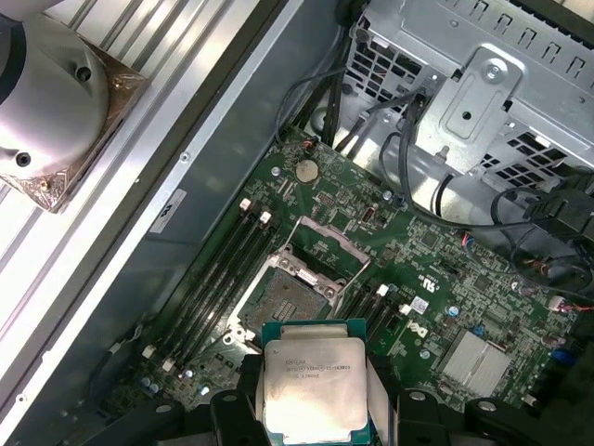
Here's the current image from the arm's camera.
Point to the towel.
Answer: towel not found
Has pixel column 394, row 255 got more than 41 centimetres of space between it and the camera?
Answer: no
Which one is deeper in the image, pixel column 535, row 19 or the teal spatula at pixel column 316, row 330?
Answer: no teal spatula visible
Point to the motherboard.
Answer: column 436, row 280
